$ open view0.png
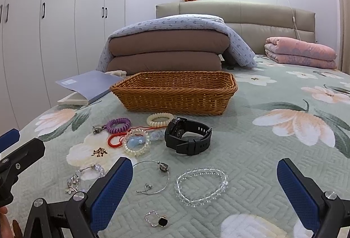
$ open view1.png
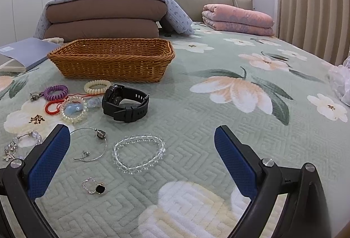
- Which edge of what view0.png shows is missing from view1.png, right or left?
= left
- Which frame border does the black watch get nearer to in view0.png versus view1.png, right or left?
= right
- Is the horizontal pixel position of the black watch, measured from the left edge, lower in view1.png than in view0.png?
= yes
